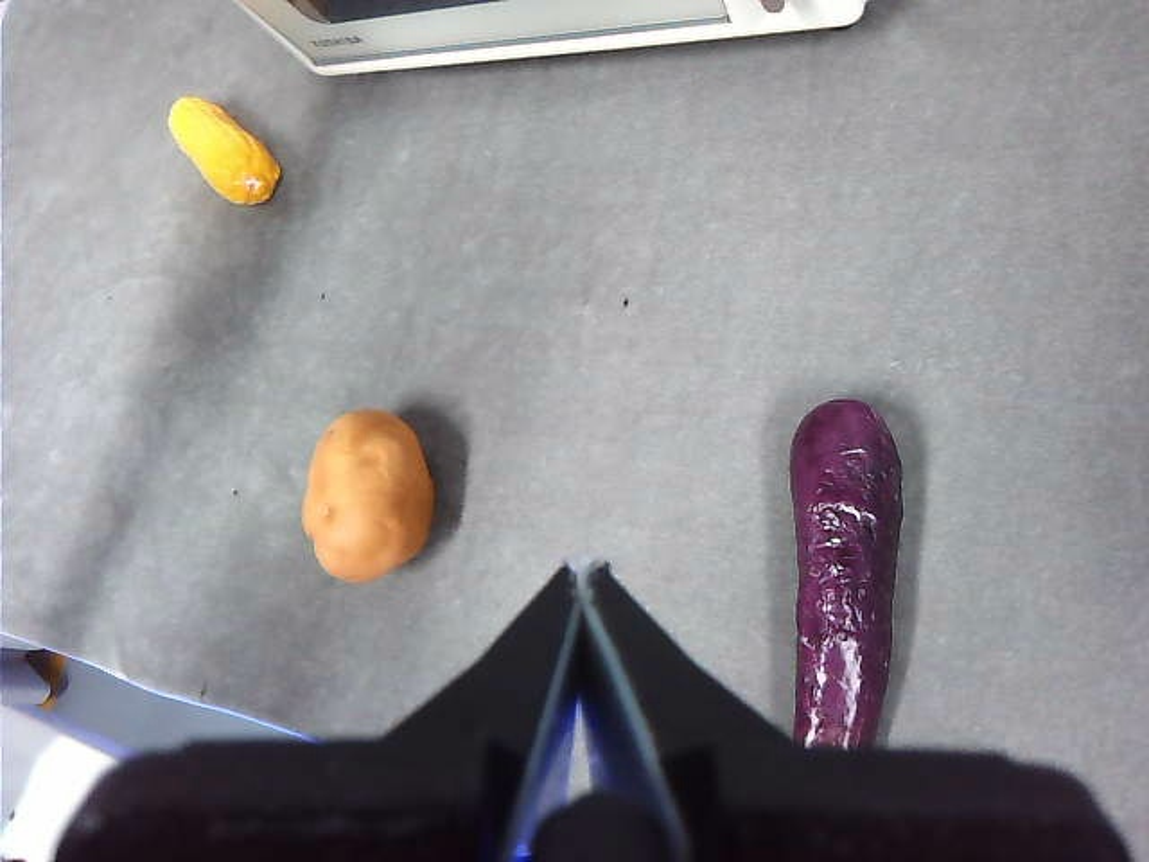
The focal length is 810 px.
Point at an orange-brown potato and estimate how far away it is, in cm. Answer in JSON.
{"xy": [368, 496], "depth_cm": 39.9}
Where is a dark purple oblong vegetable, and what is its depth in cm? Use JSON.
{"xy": [844, 568], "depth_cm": 31.0}
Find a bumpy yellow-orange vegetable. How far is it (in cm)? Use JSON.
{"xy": [225, 149], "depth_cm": 55.0}
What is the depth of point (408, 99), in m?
0.543
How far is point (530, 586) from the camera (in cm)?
40.8
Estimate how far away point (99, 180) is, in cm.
66.9
